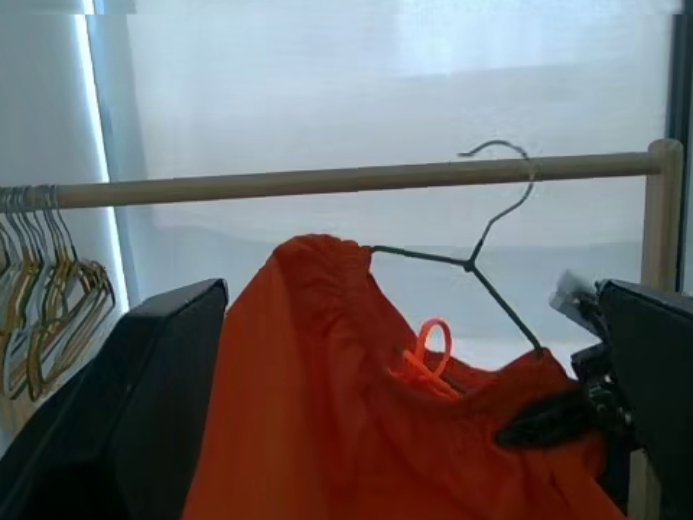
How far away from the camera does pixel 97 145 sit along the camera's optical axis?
3.252 feet

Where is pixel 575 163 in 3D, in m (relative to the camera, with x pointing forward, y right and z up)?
(0.542, 0.220, 0.092)

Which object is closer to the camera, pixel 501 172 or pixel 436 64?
pixel 501 172

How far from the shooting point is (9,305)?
2.097ft

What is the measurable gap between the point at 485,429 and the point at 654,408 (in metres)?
0.299

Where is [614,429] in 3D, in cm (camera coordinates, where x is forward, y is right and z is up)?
(33.3, 16.0, -10.2)

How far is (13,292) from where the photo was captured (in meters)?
0.649

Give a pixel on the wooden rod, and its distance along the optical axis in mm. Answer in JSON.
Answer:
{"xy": [329, 181], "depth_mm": 629}

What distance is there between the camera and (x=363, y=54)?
0.924 meters

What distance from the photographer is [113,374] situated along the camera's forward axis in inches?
2.73

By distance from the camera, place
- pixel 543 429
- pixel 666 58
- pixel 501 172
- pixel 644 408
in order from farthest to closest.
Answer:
pixel 666 58
pixel 501 172
pixel 543 429
pixel 644 408

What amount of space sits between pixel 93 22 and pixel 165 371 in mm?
1066

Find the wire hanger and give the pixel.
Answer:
(471, 260)

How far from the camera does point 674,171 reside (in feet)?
1.862

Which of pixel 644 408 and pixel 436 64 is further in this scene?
pixel 436 64

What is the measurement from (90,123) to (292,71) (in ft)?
1.181

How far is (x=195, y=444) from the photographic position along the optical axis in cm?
8.7

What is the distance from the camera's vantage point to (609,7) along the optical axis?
2.848 ft

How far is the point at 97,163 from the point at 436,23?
0.626 m
